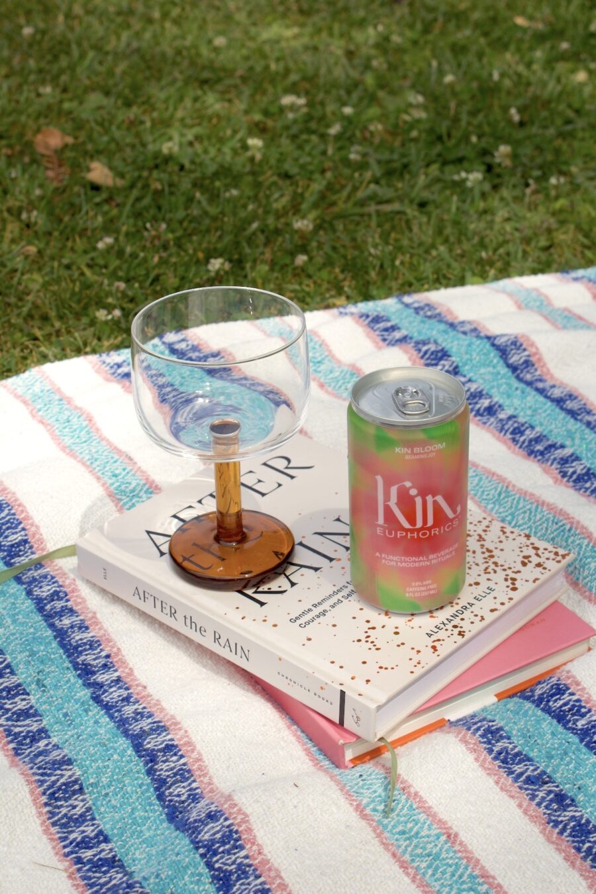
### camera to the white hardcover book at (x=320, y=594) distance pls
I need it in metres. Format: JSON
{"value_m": 0.823}

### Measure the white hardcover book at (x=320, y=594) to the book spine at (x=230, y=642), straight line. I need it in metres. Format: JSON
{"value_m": 0.049}

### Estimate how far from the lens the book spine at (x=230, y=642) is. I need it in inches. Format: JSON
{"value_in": 31.9}

